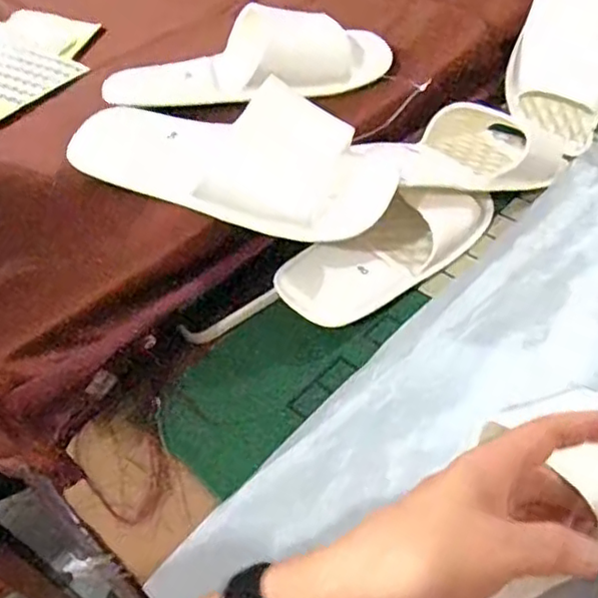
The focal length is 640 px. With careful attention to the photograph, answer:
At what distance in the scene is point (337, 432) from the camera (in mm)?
433

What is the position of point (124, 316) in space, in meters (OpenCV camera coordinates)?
(-0.117, 0.011, 0.428)

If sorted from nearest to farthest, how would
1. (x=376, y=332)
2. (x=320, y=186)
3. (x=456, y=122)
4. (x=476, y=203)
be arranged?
(x=320, y=186), (x=376, y=332), (x=476, y=203), (x=456, y=122)

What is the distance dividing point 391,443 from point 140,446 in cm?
17.5

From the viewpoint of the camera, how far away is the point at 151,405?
469mm

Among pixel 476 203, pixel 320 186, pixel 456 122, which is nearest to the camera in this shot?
pixel 320 186

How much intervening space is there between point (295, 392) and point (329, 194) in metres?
0.146

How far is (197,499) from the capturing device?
41.9 cm

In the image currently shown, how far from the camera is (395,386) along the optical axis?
1.498ft

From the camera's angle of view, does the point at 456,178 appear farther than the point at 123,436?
Yes

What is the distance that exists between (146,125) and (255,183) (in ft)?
0.360

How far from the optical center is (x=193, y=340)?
0.499 meters

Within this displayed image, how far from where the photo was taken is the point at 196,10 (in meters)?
0.732

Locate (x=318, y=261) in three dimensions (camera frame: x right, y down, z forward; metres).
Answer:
(0.015, -0.029, 0.509)

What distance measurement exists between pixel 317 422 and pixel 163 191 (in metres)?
0.194

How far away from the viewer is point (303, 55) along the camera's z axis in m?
0.527

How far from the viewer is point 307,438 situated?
42.8 centimetres

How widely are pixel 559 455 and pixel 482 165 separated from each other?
1.016 ft

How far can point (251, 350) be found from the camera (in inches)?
19.57

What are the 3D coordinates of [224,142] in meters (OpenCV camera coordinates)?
(-0.053, -0.111, 0.457)

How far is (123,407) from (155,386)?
2.7 cm

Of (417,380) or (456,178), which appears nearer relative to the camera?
(417,380)
